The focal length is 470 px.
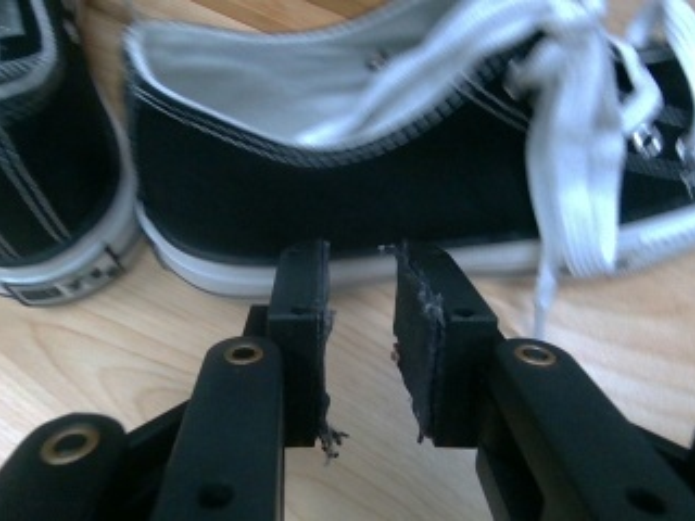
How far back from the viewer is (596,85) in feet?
0.419

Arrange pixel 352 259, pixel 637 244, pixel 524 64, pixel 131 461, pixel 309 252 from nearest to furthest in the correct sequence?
1. pixel 131 461
2. pixel 309 252
3. pixel 524 64
4. pixel 352 259
5. pixel 637 244

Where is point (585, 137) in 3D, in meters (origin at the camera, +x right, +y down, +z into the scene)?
(0.066, -0.034, 0.136)

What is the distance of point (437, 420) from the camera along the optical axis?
0.080m

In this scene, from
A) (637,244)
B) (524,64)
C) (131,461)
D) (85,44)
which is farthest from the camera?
(85,44)

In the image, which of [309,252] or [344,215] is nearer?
[309,252]

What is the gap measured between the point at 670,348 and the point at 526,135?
10.0 cm

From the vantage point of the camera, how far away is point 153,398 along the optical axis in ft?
0.484

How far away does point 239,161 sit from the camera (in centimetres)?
11.7

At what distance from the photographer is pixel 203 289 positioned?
0.505 feet

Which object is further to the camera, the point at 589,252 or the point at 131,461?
the point at 589,252

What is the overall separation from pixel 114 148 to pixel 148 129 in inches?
2.09

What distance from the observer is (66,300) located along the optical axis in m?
0.154

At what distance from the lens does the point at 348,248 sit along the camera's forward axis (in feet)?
0.470

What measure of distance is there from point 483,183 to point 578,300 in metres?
0.071

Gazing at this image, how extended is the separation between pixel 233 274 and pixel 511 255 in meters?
0.090

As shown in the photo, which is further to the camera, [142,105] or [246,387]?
[142,105]

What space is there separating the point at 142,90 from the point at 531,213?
0.385ft

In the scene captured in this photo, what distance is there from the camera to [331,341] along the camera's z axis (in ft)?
0.537

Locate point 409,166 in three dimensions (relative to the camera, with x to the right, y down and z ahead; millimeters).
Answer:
(17, -27, 134)

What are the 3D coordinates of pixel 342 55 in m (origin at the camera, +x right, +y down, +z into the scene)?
(-0.002, -0.066, 0.151)

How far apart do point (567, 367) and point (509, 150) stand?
0.292 ft

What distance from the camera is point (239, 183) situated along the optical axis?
12.2 cm
